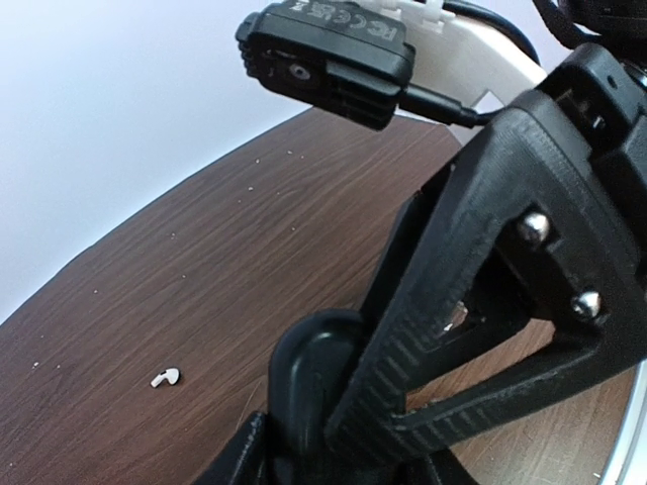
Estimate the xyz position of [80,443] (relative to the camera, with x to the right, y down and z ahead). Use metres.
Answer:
(-0.256, 0.193, 0.243)

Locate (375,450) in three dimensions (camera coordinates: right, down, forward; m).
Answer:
(0.010, 0.044, 0.068)

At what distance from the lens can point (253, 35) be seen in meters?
0.082

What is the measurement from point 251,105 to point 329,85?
25.02 inches

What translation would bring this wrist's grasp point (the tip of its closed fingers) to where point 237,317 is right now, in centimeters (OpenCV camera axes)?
(-9.8, 1.3, 24.0)

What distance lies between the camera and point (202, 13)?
19.33 inches

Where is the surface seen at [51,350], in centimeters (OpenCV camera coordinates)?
(-37.9, 13.1, 33.8)

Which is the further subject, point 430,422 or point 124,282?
point 124,282

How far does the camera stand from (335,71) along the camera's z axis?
8.7 centimetres

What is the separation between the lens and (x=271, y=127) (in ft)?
2.331

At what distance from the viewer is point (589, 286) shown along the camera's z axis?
2.30 inches

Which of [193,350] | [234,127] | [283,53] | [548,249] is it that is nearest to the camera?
[548,249]

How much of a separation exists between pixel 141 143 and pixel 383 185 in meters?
0.428

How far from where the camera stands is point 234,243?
421 millimetres

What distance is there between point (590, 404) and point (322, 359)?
0.849 ft

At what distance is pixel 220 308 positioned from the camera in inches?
13.59

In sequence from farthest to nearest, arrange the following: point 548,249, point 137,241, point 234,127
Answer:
point 234,127
point 137,241
point 548,249

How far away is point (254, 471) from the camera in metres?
0.062

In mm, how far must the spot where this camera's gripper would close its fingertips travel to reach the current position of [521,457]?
194

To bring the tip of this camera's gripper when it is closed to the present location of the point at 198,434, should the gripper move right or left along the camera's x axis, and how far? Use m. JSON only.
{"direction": "left", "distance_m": 0.115}

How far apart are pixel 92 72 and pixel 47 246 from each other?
304 mm

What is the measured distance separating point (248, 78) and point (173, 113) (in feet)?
0.572

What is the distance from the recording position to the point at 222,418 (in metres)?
0.256

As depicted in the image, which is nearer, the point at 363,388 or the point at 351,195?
the point at 363,388

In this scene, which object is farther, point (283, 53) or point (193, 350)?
point (193, 350)

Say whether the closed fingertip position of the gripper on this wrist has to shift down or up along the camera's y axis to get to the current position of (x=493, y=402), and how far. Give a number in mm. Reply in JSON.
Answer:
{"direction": "up", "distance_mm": 20}

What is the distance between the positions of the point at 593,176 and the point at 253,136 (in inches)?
28.00
